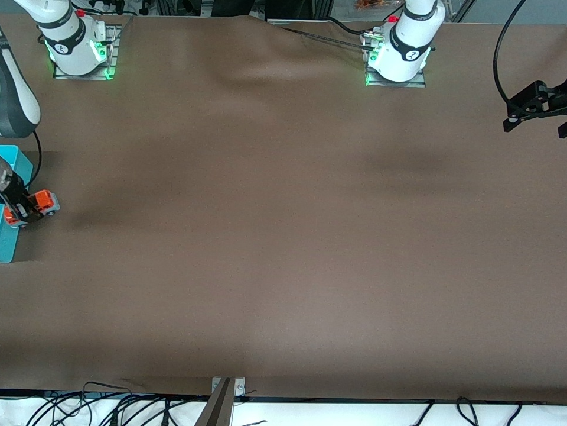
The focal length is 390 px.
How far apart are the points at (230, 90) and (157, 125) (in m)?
0.25
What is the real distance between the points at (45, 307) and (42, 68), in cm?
77.3
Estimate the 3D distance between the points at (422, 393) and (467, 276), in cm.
33.4
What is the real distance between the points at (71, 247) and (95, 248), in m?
0.07
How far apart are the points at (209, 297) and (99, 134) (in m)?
0.60
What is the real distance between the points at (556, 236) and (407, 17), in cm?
74.3
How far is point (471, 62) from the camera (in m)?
1.27
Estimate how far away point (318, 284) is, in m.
1.04
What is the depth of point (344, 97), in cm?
122.9
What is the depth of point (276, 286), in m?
1.04
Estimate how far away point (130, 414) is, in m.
0.93
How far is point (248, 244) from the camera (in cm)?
107.3
